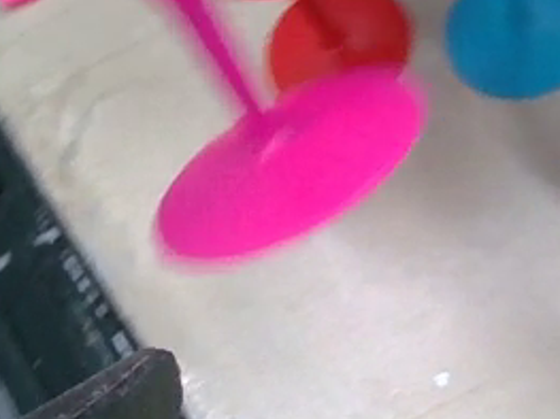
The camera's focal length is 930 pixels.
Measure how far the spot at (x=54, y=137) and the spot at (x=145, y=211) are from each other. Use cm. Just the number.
7.5

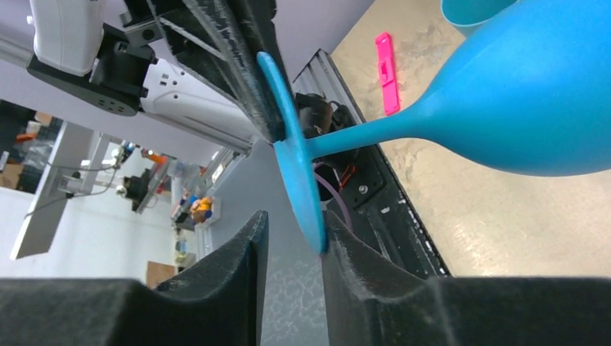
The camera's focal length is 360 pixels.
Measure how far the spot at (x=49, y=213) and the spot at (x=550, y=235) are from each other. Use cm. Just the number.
121.2

